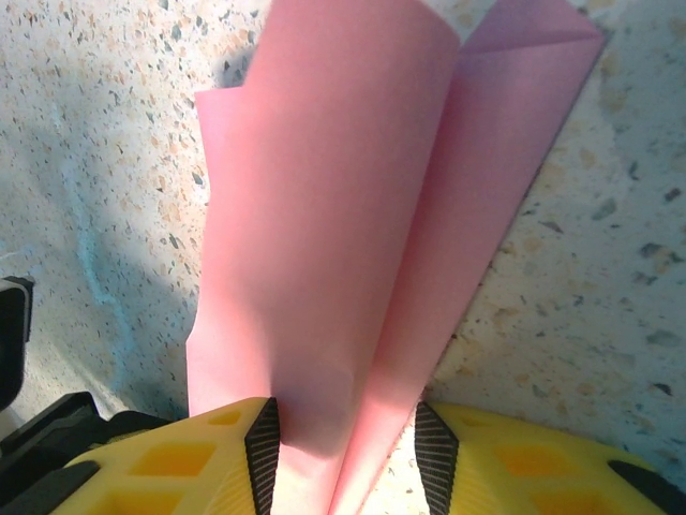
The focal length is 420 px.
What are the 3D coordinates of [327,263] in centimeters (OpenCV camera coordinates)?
(-0.3, 0.0, 8.3)

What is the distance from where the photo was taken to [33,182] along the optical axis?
18.3 centimetres

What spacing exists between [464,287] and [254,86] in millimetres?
55

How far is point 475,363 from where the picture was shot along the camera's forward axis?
3.15 inches

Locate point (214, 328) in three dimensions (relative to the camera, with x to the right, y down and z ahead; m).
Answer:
(-0.034, 0.018, 0.110)

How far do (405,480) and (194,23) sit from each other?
11.9 centimetres

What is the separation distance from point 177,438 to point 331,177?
0.052 m

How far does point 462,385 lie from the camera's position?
0.083 m

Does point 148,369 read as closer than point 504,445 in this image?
No

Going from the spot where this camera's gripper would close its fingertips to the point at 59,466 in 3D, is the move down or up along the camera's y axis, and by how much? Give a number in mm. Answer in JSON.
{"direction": "down", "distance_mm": 33}

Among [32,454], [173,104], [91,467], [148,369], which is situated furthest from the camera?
[148,369]

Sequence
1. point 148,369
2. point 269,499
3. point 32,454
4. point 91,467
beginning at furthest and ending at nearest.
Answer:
point 148,369, point 32,454, point 269,499, point 91,467

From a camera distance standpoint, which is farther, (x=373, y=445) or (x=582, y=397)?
(x=373, y=445)

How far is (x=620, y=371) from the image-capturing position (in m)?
0.065

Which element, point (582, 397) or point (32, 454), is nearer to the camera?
point (582, 397)

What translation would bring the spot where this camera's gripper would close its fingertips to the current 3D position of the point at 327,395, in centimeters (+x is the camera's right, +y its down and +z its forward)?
(-0.5, -0.4, 0.3)

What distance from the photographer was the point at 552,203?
0.208 feet

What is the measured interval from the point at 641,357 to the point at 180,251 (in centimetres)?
11.8

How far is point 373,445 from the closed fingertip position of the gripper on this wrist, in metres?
0.014

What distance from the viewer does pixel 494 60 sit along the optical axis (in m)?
0.061

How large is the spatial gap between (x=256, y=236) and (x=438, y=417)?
5.2 cm

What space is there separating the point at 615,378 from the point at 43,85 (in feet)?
0.626

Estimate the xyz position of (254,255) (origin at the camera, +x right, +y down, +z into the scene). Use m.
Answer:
(-0.020, -0.001, 0.093)

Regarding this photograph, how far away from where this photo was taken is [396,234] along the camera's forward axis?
0.252ft

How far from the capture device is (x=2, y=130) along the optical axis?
18.5 cm

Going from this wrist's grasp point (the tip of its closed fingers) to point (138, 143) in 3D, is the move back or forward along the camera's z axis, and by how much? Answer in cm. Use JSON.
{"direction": "forward", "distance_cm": 3.1}

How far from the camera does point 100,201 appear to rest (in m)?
0.151
